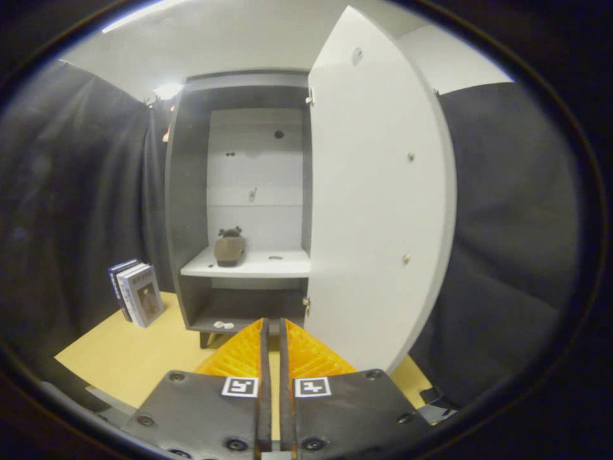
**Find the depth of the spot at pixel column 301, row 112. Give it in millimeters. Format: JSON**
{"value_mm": 704}

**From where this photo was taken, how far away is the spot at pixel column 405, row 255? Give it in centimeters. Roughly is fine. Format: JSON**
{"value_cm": 16}

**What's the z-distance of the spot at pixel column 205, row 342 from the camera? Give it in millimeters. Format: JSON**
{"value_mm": 515}

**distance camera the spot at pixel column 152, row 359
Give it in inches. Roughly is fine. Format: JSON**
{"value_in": 15}

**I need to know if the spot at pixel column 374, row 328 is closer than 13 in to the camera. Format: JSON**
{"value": true}

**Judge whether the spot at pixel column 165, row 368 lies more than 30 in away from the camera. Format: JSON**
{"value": false}

